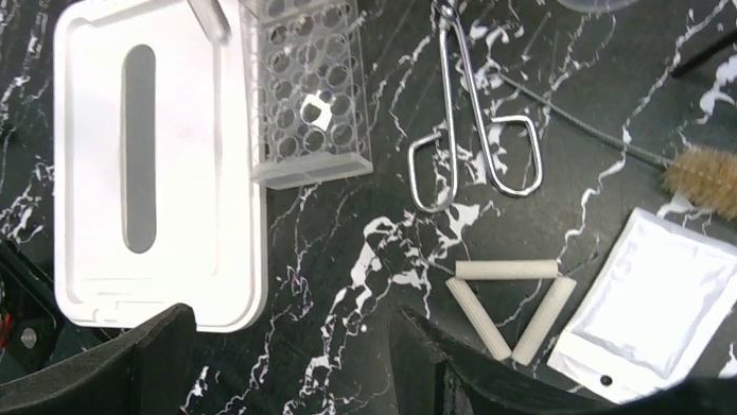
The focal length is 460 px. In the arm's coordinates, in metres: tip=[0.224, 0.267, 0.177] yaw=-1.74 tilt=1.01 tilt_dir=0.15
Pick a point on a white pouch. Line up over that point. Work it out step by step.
White pouch: at (676, 276)
Where the gripper would land: (410, 300)
Gap right in the image ≈ 0.139 m
Gap up in the image ≈ 0.013 m
Image right, in the arm's axes = (cos(yaw), sin(yaw)) = (cos(-1.74), sin(-1.74)) = (-0.168, -0.986)
Image up, in the arm's axes = (-sin(yaw), cos(yaw)) = (0.986, -0.168)
Move = gap right · image right + gap up · image up = 0.139 · (-0.168, -0.986) + 0.013 · (0.986, -0.168) = (-0.011, -0.139) m
Goal = tip + move = (0.224, 0.267) + (-0.011, -0.139) = (0.213, 0.128) m
Distance to move = √((-0.011)² + (-0.139)²) = 0.139 m
Lined up before moving (within 0.02 m)? 0.139 ≥ 0.02, so no
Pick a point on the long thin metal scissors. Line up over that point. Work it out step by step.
Long thin metal scissors: at (451, 21)
Where the gripper would land: (410, 300)
Gap right in the image ≈ 0.032 m
Gap up in the image ≈ 0.174 m
Image right, in the arm's axes = (cos(yaw), sin(yaw)) = (cos(-1.74), sin(-1.74)) = (-0.168, -0.986)
Image up, in the arm's axes = (-sin(yaw), cos(yaw)) = (0.986, -0.168)
Move = gap right · image right + gap up · image up = 0.032 · (-0.168, -0.986) + 0.174 · (0.986, -0.168) = (0.166, -0.061) m
Goal = tip + move = (0.224, 0.267) + (0.166, -0.061) = (0.390, 0.206) m
Distance to move = √(0.166² + (-0.061)²) = 0.177 m
Lined up before moving (within 0.02 m)? 0.177 ≥ 0.02, so no
